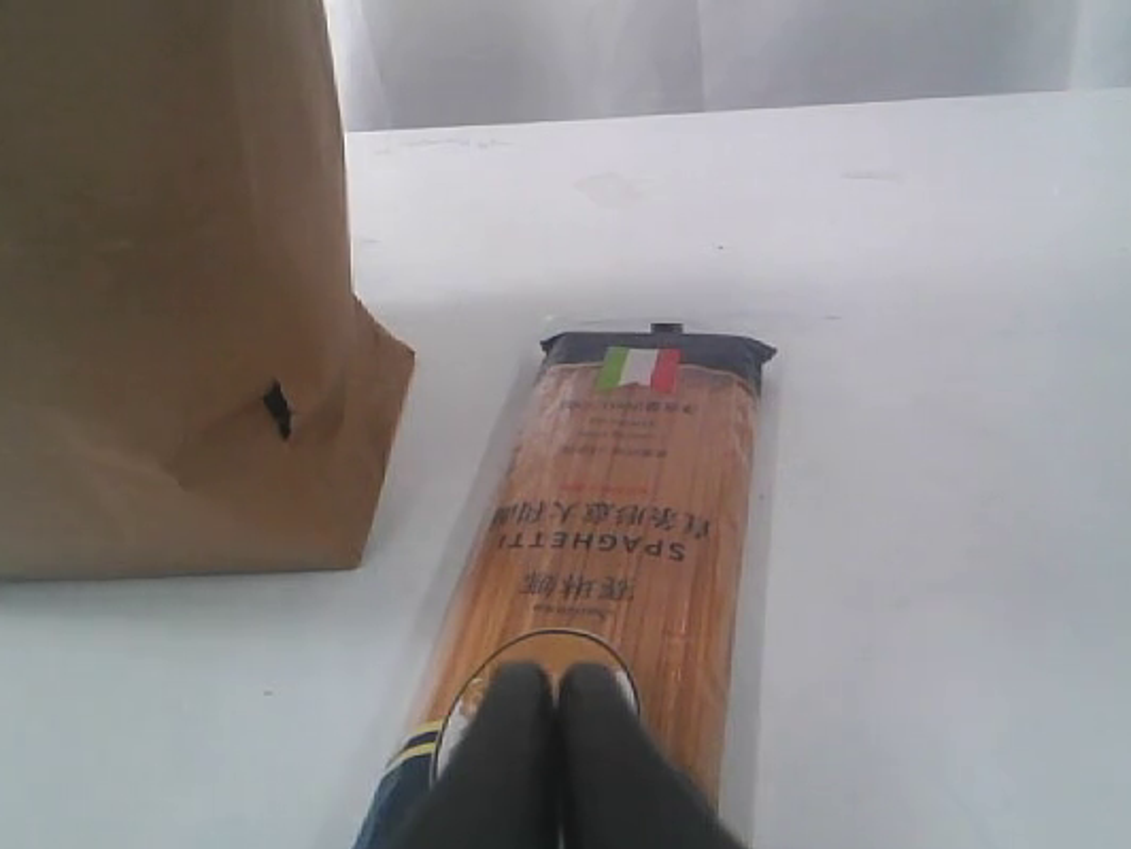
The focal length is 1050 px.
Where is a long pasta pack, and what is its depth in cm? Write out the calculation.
Pixel: (609, 552)
Opposite edges: (464, 577), (729, 677)
Size in pixels = √((729 - 464)² + (677 - 577)²) = 283 px
Physical size ≈ 8.9 cm
Distance from the camera = focal length × physical size / size in pixels = 1050 × 8.9 / 283 = 33.0 cm
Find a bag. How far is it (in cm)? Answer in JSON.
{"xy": [126, 371], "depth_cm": 30.9}
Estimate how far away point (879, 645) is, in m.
0.316
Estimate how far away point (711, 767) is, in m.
0.275
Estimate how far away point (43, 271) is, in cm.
28.2
